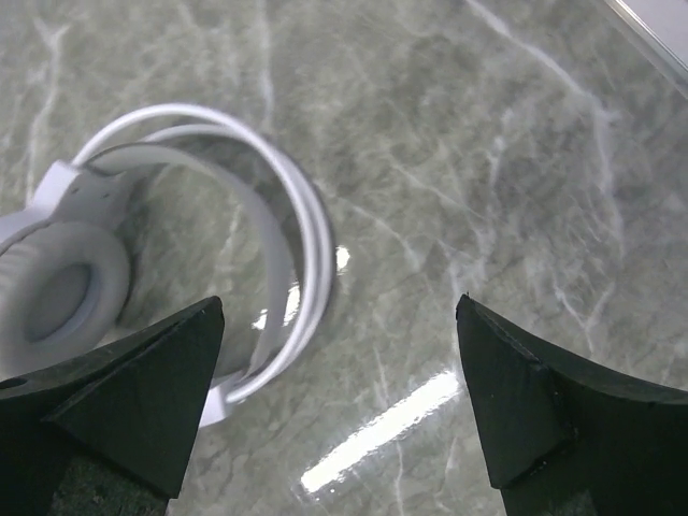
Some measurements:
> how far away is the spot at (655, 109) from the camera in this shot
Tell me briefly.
Around 21.0 cm.
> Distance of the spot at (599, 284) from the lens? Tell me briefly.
It's about 22.5 cm away.
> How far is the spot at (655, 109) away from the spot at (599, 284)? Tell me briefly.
That's roughly 9.2 cm.
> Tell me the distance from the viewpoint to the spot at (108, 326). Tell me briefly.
Maybe 30.0 cm.
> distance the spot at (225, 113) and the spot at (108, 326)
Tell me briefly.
It's about 17.2 cm.
